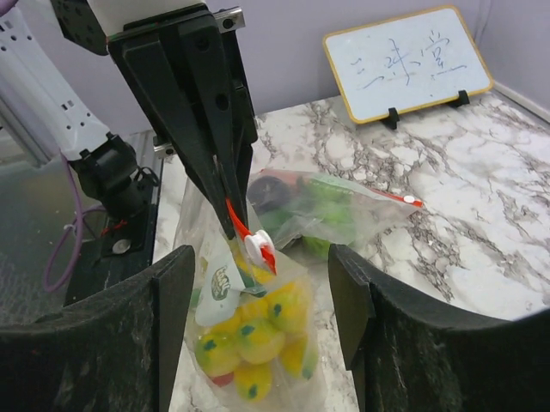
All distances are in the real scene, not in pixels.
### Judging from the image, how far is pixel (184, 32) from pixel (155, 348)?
Approximately 15.7 cm.

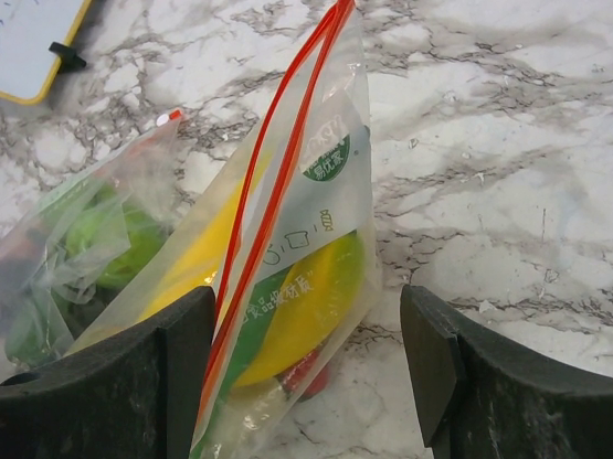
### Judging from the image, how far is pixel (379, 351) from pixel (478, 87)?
Approximately 20.7 cm.

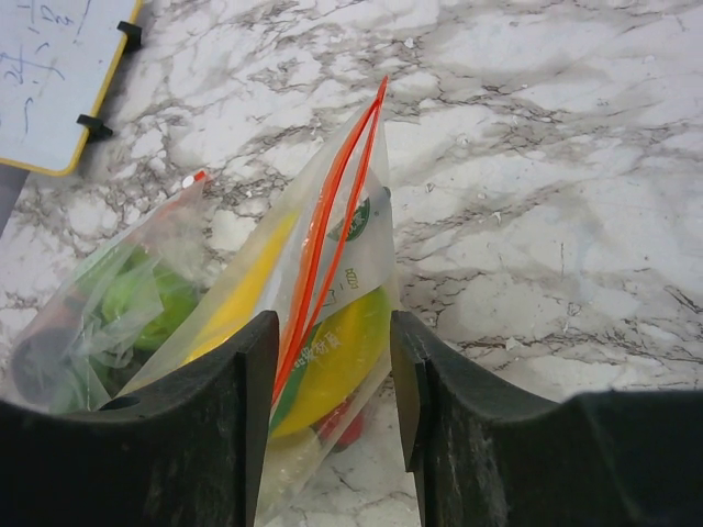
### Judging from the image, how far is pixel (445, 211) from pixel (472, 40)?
Approximately 15.6 cm.

